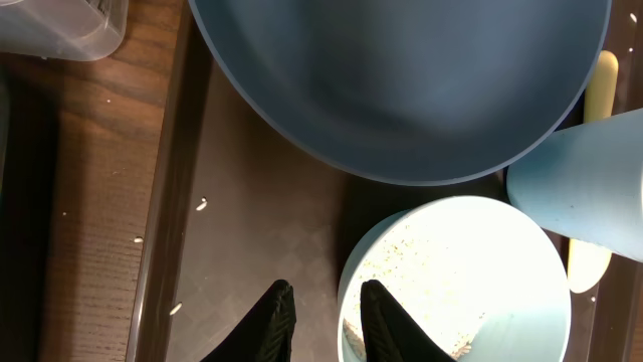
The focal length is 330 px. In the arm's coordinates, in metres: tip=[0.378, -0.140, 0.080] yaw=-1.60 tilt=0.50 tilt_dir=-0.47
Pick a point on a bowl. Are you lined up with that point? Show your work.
Bowl: at (507, 261)
Going straight down, the gripper lands at: (285, 241)
Gap right in the image ≈ 0.117 m
Gap up in the image ≈ -0.011 m
Image right, in the arm's axes = (cos(yaw), sin(yaw)) = (cos(-1.60), sin(-1.60)) = (-0.029, -1.000)
Image up, in the arm's axes = (-sin(yaw), cos(yaw)) = (1.000, -0.029)
Move = gap right * image right + gap up * image up = 0.117 * (-0.029, -1.000) + (-0.011) * (1.000, -0.029) = (-0.014, -0.117) m
New position = tip + move = (0.378, -0.140) + (-0.014, -0.117) = (0.364, -0.257) m
Distance to move = sqrt((-0.014)^2 + (-0.117)^2) = 0.118 m
Lined up (within 0.02 m)? 0.118 >= 0.02, so no
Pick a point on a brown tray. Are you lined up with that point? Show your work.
Brown tray: at (288, 214)
Going straight down, the gripper lands at: (285, 241)
Gap right in the image ≈ 0.002 m
Gap up in the image ≈ 0.014 m
Image right, in the arm's axes = (cos(yaw), sin(yaw)) = (cos(-1.60), sin(-1.60)) = (-0.029, -1.000)
Image up, in the arm's axes = (-sin(yaw), cos(yaw)) = (1.000, -0.029)
Move = gap right * image right + gap up * image up = 0.002 * (-0.029, -1.000) + 0.014 * (1.000, -0.029) = (0.014, -0.002) m
New position = tip + move = (0.378, -0.140) + (0.014, -0.002) = (0.392, -0.142) m
Distance to move = sqrt(0.014^2 + (-0.002)^2) = 0.014 m
Lined up (within 0.02 m)? 0.014 < 0.02, so yes
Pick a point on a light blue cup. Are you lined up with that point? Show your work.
Light blue cup: at (575, 181)
Going straight down, the gripper lands at: (285, 241)
Gap right in the image ≈ 0.128 m
Gap up in the image ≈ 0.034 m
Image right, in the arm's axes = (cos(yaw), sin(yaw)) = (cos(-1.60), sin(-1.60)) = (-0.029, -1.000)
Image up, in the arm's axes = (-sin(yaw), cos(yaw)) = (1.000, -0.029)
Move = gap right * image right + gap up * image up = 0.128 * (-0.029, -1.000) + 0.034 * (1.000, -0.029) = (0.030, -0.129) m
New position = tip + move = (0.378, -0.140) + (0.030, -0.129) = (0.408, -0.269) m
Distance to move = sqrt(0.030^2 + (-0.129)^2) = 0.132 m
Lined up (within 0.02 m)? 0.132 >= 0.02, so no
